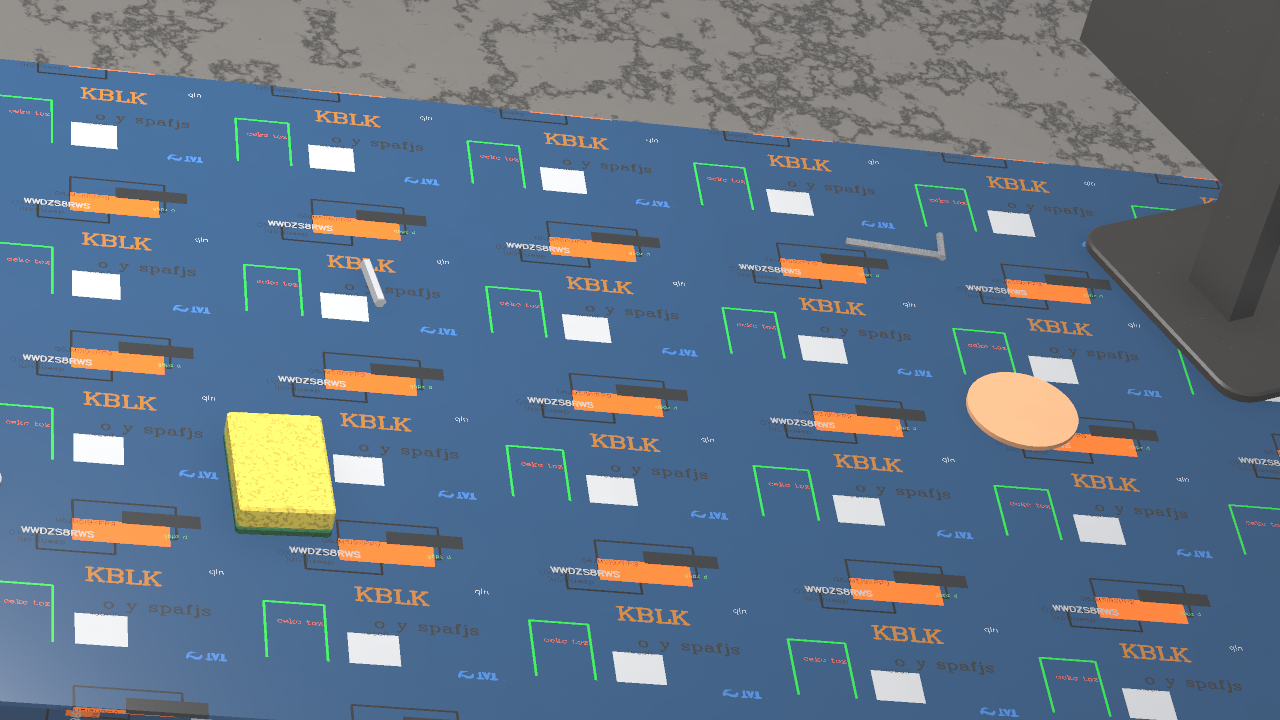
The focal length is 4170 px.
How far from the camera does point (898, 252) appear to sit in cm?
328.6

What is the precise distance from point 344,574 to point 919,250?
641 mm

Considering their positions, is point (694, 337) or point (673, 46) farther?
point (673, 46)

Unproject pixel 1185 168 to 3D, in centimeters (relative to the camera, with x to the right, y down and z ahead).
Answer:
(65.8, -23.1, 503.6)

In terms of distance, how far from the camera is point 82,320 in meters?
3.02

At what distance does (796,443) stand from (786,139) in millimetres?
385

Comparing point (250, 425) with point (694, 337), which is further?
point (694, 337)

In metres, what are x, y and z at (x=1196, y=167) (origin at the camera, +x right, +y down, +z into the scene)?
(0.673, -0.233, 5.043)

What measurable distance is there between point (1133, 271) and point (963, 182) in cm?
16.3

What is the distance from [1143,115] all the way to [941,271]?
6.174ft

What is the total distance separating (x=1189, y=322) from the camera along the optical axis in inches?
128.96

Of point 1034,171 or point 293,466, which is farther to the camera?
point 1034,171

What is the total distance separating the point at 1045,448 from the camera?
3.13 meters

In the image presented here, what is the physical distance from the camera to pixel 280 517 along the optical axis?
287.1cm

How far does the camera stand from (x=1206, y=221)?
3389mm

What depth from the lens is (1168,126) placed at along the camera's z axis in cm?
334.8

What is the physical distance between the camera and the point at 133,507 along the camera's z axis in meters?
2.88
